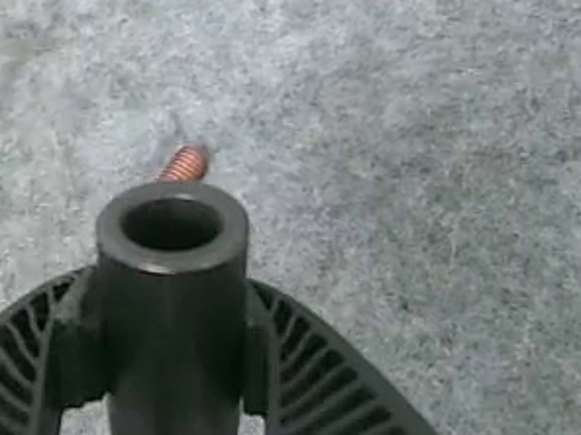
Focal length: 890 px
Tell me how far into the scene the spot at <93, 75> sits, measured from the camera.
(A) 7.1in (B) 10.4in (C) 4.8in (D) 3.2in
B

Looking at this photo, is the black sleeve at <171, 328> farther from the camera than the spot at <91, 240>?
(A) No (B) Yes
A

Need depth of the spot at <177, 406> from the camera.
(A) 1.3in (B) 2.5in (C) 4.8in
C

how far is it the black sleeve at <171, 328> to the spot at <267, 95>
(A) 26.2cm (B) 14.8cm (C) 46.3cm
B

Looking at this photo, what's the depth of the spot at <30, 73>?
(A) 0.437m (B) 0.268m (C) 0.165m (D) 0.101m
B

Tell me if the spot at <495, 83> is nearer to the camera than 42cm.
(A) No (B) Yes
B

